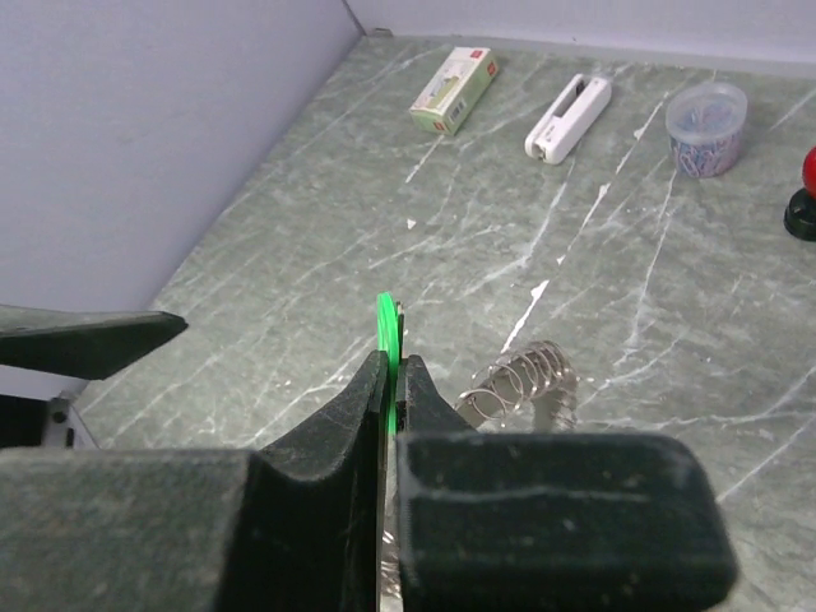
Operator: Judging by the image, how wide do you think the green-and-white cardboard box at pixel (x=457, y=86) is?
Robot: Somewhere near 6.2 centimetres.
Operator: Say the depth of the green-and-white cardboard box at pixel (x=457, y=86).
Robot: Its depth is about 59.1 centimetres.
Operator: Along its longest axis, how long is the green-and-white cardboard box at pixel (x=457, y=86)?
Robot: I'd put the green-and-white cardboard box at pixel (x=457, y=86) at 11.8 centimetres.
